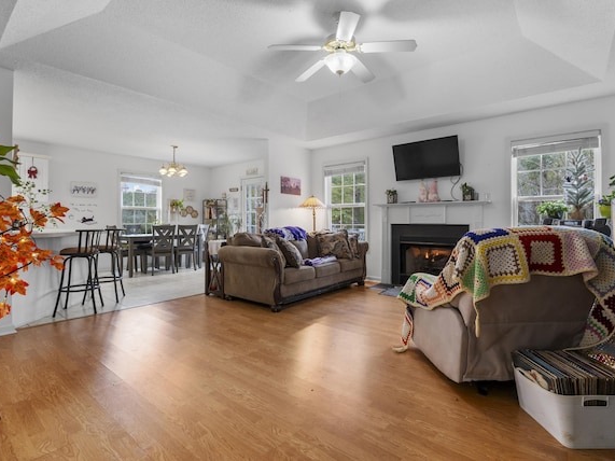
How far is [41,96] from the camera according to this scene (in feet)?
12.8

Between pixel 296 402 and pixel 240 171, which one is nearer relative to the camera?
pixel 296 402

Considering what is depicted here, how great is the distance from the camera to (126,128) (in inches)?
204

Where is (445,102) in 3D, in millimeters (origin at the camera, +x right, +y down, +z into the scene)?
(1793, -1658, 4188)

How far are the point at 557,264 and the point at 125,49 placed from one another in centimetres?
402

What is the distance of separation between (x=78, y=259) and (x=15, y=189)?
222 centimetres

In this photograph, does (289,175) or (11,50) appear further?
(289,175)

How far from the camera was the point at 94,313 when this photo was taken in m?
3.61

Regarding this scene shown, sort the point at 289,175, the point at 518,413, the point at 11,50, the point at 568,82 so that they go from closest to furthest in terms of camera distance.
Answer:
the point at 518,413 < the point at 11,50 < the point at 568,82 < the point at 289,175

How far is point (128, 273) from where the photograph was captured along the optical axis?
6307 millimetres

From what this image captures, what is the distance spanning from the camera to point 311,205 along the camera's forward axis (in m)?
5.80

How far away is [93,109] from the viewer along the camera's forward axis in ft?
14.3

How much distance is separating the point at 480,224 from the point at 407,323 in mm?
2625

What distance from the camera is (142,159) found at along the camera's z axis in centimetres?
747

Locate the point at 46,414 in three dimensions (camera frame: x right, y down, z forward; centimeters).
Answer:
(-139, 98, 176)

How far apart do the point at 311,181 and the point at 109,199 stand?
4.32 m

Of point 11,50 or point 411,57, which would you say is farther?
point 411,57

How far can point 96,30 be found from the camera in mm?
3029

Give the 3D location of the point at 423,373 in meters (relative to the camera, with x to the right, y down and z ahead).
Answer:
(0.79, 0.97, 2.18)

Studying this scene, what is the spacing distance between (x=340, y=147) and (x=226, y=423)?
512 cm

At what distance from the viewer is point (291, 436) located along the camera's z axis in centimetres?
156

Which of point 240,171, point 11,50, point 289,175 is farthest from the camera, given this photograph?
point 240,171

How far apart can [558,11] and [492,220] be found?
7.93ft
